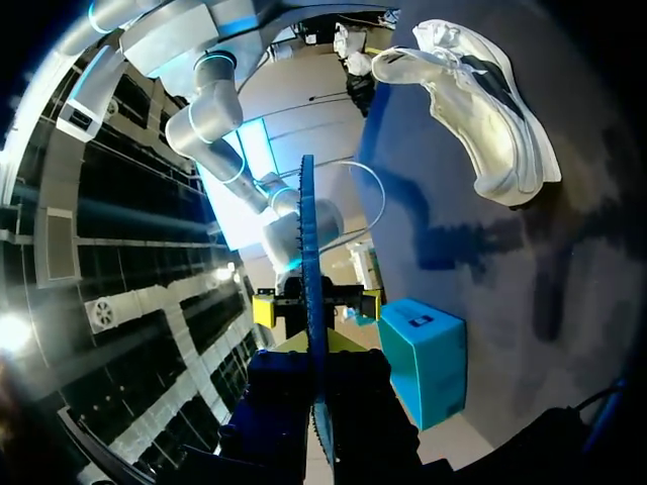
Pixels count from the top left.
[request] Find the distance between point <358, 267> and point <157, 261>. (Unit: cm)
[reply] It's about 365.9 centimeters.
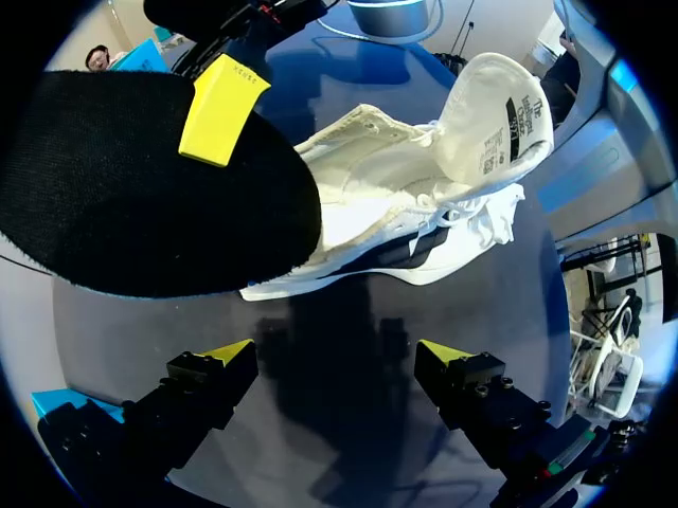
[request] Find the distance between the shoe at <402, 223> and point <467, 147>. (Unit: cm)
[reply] It's about 6.1 centimeters.
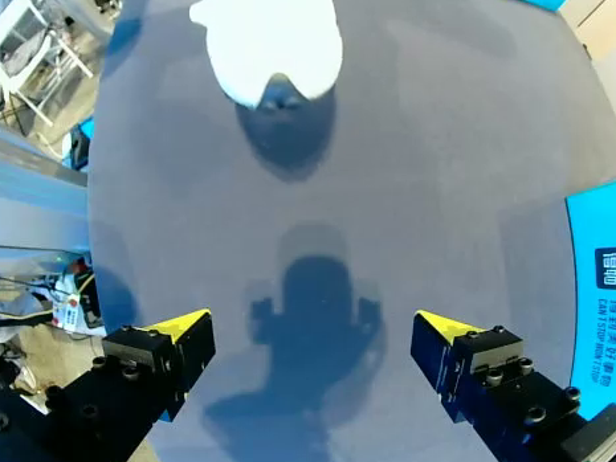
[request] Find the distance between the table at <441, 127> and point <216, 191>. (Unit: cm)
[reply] It's about 26.2 centimeters.
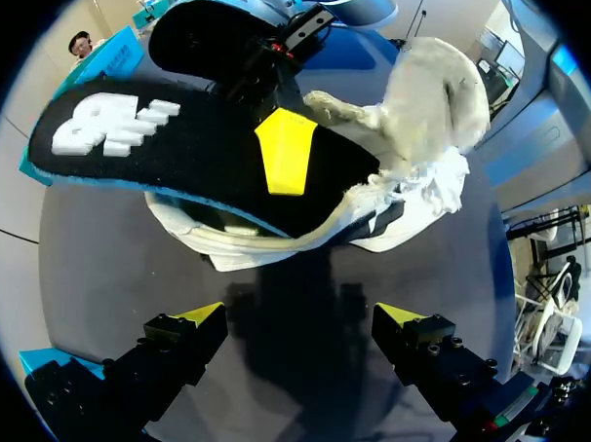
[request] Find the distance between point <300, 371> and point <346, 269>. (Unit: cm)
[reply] It's about 11.4 centimeters.
